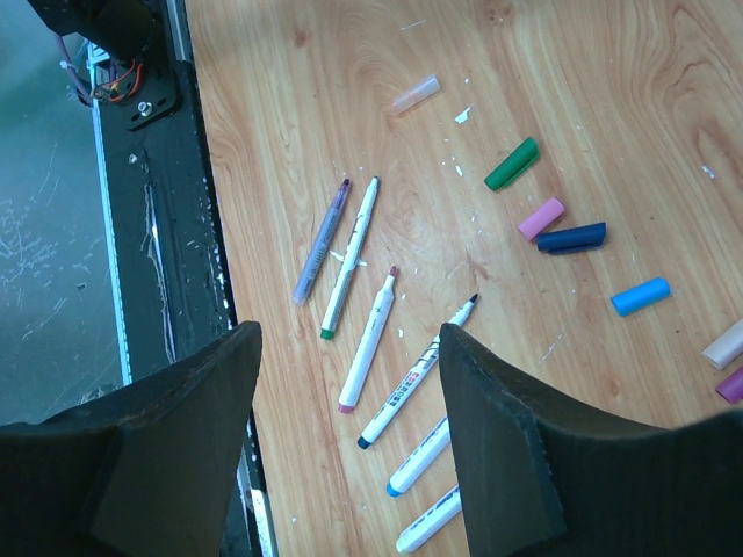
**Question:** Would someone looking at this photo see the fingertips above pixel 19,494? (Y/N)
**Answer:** Y.

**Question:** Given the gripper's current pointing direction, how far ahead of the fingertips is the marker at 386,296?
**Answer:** Still 11.9 centimeters.

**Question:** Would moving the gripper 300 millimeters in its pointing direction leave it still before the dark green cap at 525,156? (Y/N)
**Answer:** N.

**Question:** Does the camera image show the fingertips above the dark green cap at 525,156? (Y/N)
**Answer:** N.

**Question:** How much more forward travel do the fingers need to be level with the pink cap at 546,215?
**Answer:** Around 13.8 centimeters forward.

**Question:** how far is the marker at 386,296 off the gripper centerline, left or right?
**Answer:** It comes to 1.9 centimeters to the right.

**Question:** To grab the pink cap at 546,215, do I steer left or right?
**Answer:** Should be right.

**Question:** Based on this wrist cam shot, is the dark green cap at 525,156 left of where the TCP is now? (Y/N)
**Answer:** N.

